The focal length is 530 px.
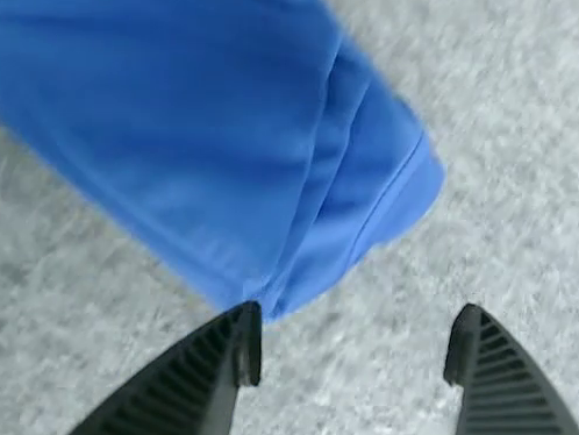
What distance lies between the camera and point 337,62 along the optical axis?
204mm

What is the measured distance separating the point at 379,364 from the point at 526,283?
8.8cm

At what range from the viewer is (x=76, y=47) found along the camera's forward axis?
185mm

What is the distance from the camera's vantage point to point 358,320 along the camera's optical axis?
23.7 cm

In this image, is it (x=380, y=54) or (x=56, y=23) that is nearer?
(x=56, y=23)

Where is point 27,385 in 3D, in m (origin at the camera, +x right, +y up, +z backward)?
(-0.096, -0.062, -0.200)

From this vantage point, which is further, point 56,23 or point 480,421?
point 56,23

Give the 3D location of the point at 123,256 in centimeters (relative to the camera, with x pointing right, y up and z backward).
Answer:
(-6.4, -1.5, -20.9)

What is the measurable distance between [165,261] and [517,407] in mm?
136

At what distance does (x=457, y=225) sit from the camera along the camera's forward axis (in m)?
0.252

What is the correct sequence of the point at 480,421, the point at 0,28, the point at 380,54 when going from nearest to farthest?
the point at 480,421, the point at 0,28, the point at 380,54

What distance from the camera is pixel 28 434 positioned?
0.200 metres

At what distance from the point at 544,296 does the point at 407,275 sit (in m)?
0.078

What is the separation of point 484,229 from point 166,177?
0.512ft

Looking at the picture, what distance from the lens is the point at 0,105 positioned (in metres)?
0.189

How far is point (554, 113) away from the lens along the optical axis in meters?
0.266

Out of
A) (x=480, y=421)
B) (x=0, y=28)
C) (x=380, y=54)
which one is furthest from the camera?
(x=380, y=54)

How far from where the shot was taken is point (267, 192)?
0.191 m

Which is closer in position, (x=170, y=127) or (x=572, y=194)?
(x=170, y=127)

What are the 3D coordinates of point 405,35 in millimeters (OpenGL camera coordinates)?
(54, 85, -246)

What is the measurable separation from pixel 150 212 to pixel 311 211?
0.057 m

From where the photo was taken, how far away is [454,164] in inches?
9.89

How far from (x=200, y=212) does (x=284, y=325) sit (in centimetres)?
6.9
